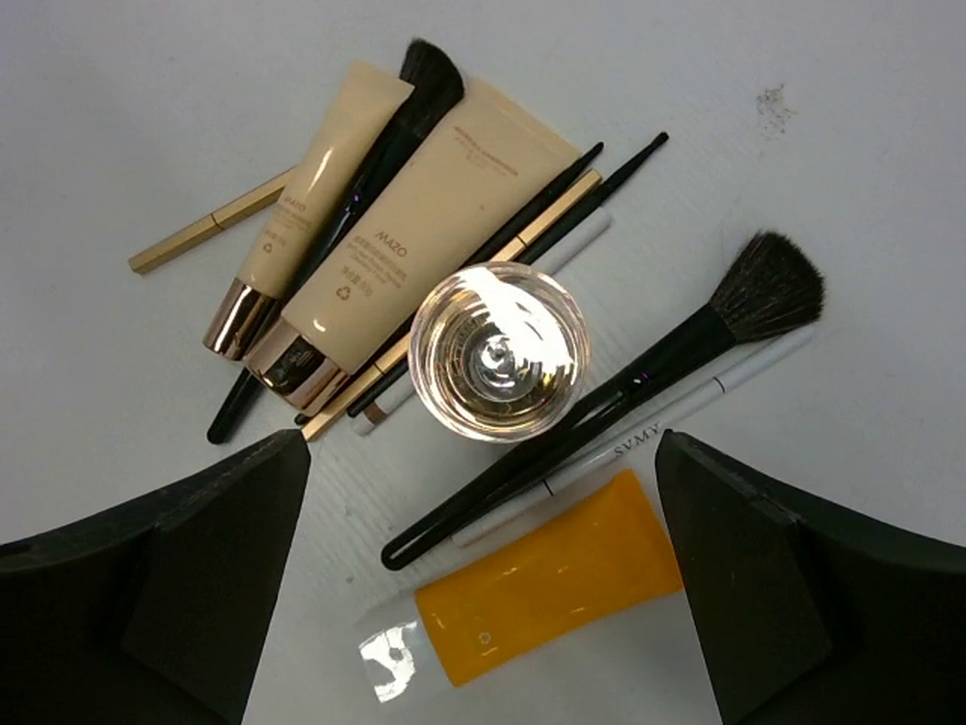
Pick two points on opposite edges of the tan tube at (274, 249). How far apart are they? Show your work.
Physical size ~ 12.6 cm
Opposite edges: (212, 350), (384, 73)
Size in pixels = sqrt((384 - 212)**2 + (350 - 73)**2) = 326 px
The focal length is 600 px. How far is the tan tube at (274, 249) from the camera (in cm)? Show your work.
Distance = focal length * physical size / size in pixels = 600 * 12.6 / 326 = 23.2 cm
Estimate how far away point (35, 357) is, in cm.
24.4
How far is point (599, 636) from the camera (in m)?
0.215
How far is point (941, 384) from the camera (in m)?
0.214
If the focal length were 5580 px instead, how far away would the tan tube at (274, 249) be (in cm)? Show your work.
Distance = focal length * physical size / size in pixels = 5580 * 12.6 / 326 = 215.7 cm
